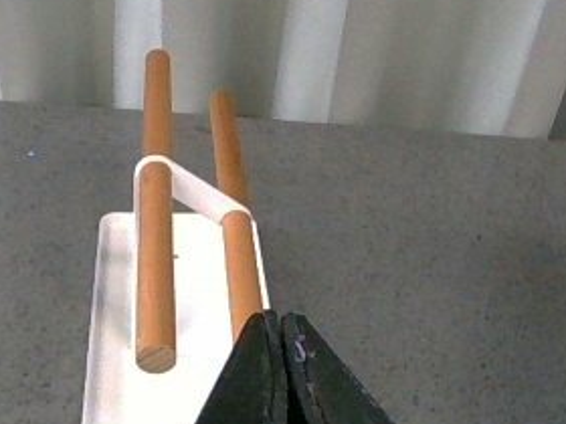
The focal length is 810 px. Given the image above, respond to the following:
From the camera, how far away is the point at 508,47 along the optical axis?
685 millimetres

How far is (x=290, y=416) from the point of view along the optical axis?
3.26 inches

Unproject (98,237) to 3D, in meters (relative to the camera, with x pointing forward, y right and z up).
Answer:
(0.542, -0.126, -0.017)

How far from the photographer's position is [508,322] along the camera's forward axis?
52.6 centimetres

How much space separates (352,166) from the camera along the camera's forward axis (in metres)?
0.665

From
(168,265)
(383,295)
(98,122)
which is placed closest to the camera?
(168,265)

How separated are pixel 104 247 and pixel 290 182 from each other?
0.549 ft

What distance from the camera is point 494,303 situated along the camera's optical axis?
1.771ft

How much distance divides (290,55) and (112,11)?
0.516ft

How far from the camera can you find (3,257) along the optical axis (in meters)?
0.518

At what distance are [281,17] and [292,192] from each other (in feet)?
0.555

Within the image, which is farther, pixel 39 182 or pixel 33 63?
pixel 33 63

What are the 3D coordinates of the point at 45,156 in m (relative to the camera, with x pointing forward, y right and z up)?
(0.624, -0.188, 0.044)

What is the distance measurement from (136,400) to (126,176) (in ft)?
0.745

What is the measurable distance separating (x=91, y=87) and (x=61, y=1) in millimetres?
94

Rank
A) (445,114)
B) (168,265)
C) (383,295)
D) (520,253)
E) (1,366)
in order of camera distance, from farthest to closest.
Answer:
(445,114) > (520,253) > (383,295) > (1,366) > (168,265)

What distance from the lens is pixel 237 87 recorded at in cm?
72.8

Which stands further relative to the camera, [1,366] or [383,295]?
[383,295]

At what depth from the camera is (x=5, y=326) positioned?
0.466m

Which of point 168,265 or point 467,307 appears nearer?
point 168,265

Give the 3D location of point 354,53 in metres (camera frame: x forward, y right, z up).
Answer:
(0.684, 0.059, 0.133)

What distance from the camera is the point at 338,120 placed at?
0.726 metres

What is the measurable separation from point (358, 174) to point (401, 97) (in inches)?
4.75
